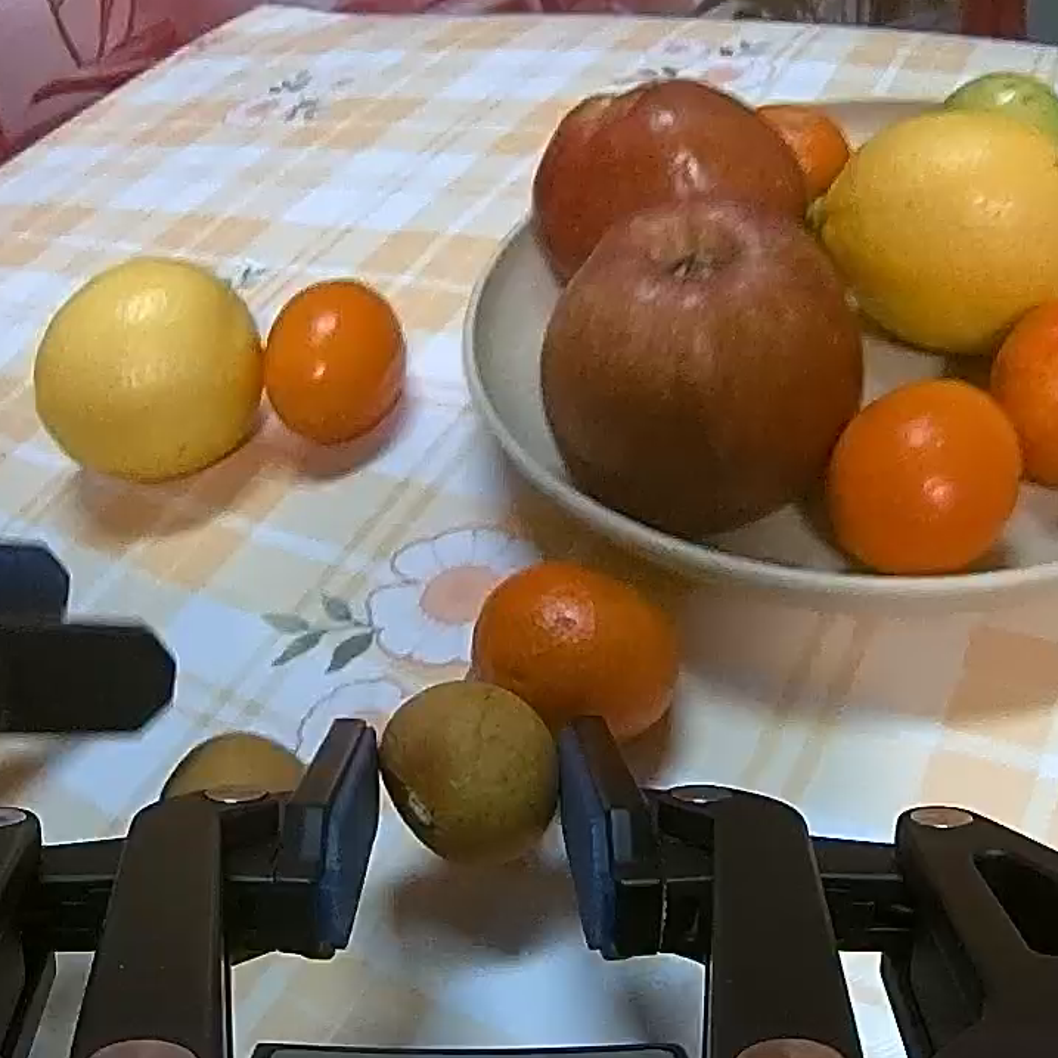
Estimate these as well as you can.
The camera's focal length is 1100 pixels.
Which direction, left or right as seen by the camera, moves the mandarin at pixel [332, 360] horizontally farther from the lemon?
right

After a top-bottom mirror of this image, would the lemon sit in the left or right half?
left

